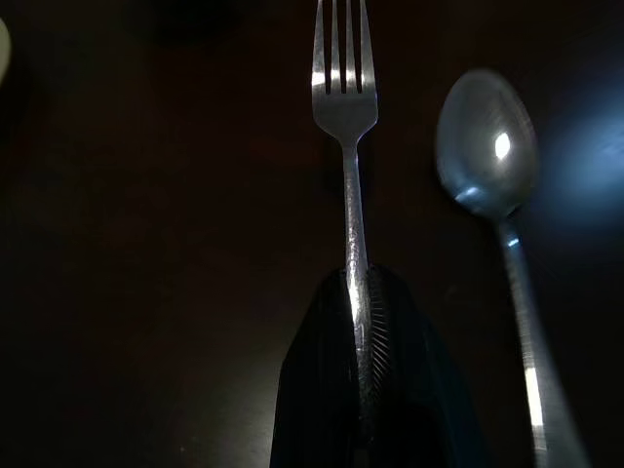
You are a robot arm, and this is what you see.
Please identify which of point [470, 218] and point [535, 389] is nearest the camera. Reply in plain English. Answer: Of point [470, 218] and point [535, 389], nearest the camera position is point [535, 389].
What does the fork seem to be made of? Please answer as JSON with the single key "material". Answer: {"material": "metal"}
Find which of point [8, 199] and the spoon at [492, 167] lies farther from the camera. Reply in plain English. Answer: Of point [8, 199] and the spoon at [492, 167], the camera is farther from point [8, 199].
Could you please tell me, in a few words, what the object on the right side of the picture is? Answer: A spoon
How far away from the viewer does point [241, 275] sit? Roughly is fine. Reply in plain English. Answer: Looking through the camera, point [241, 275] is about 152 millimetres away.
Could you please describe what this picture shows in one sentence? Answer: A dark gripper reaches in from the bottom around the handle of a shiny fork, with a spoon lying to the right on a dark, glossy surface.
